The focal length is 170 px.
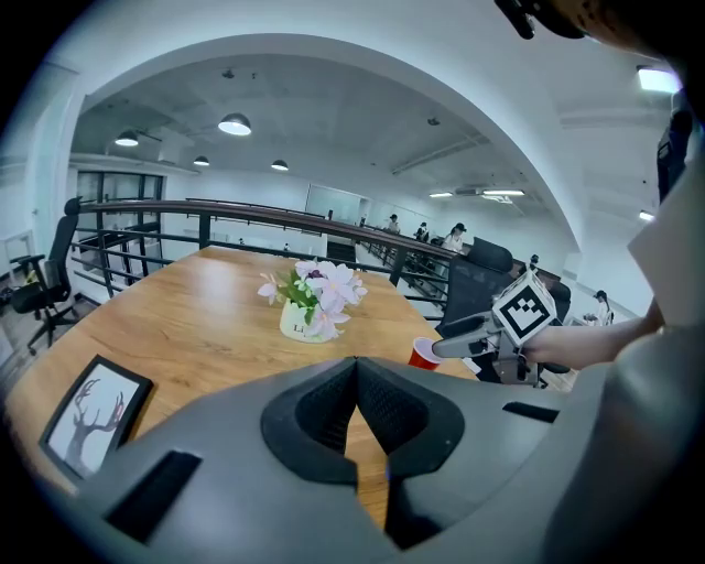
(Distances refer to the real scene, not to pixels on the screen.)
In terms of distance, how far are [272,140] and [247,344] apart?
5892mm

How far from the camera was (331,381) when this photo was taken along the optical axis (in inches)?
3.14

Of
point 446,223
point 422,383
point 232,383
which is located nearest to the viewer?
point 422,383

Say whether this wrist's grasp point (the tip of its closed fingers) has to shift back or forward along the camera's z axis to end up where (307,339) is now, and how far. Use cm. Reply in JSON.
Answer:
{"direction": "forward", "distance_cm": 23.5}

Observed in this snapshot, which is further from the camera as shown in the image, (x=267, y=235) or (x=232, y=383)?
(x=267, y=235)

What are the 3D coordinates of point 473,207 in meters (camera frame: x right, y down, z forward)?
(4.064, -2.422, 4.663)

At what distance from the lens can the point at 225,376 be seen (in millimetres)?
214

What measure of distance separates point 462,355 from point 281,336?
0.355 metres

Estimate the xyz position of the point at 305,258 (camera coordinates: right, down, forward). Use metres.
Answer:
(-0.294, -0.128, 1.003)

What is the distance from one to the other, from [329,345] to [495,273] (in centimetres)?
111.1

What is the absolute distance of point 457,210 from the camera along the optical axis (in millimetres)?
5185

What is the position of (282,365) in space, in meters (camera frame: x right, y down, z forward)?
(-0.132, 0.162, 0.278)

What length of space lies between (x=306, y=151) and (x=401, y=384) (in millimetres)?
5988

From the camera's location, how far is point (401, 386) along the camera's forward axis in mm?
69

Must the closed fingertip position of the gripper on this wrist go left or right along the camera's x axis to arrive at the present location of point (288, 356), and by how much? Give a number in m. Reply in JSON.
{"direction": "left", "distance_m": 0.138}

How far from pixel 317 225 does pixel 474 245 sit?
38.02 inches

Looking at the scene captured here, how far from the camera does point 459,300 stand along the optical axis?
925 mm

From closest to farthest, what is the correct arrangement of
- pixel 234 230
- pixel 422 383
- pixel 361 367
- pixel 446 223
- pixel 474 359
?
1. pixel 422 383
2. pixel 361 367
3. pixel 474 359
4. pixel 234 230
5. pixel 446 223

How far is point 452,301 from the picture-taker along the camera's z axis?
3.064 feet

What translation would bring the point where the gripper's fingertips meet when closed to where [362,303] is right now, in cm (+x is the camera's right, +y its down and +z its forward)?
(2.7, 3.6, 48.5)

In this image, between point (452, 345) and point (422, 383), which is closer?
point (422, 383)

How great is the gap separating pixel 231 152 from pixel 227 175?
0.775m

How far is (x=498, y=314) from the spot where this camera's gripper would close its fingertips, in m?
0.212

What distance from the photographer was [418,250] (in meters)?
1.088

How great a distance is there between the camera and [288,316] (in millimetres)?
337

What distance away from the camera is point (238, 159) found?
13.023 feet
